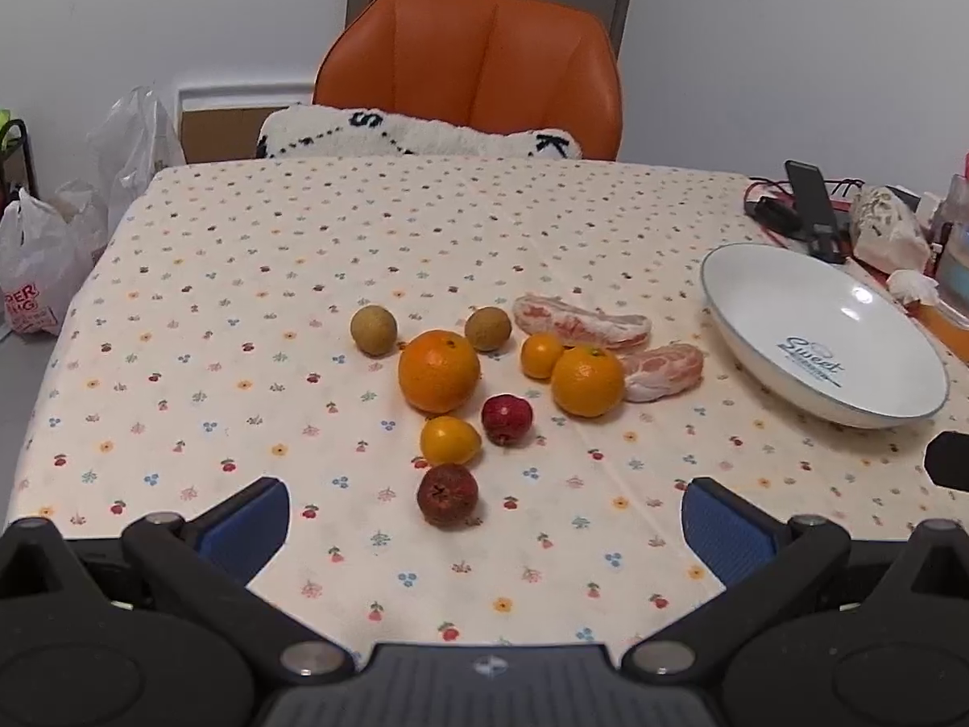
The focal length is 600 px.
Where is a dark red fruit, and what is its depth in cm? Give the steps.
Position in the image: (447, 491)
Opposite edges: (447, 464), (447, 526)
Span in the image = 526 - 464 = 62 px
Physical span ≈ 2.6 cm
Depth = focal length * physical span / span in the image = 600 * 2.6 / 62 = 25.2 cm
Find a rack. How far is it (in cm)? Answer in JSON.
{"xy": [13, 142], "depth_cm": 125.7}
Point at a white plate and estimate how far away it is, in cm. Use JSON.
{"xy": [837, 349], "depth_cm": 41.3}
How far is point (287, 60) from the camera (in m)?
1.561
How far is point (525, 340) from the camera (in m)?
0.338
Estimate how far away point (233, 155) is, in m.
1.585
